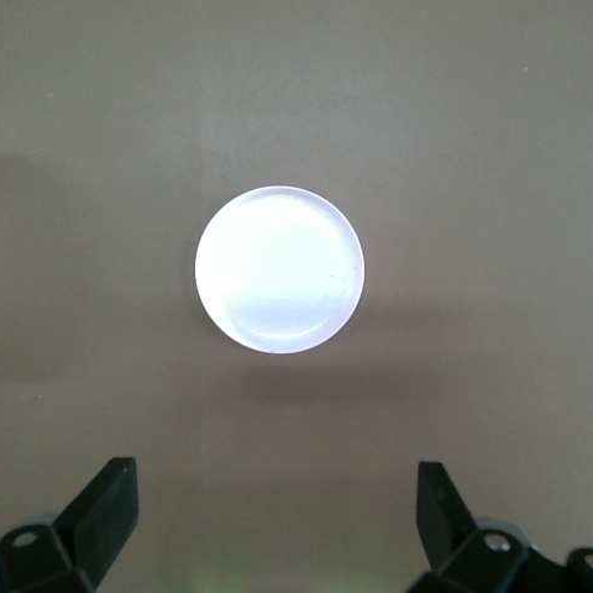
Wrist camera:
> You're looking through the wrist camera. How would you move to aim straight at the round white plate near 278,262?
Move the gripper 25 mm to the left and 57 mm up.
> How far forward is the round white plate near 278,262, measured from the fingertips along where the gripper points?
385 mm more.
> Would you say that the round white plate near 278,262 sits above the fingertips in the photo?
Yes.
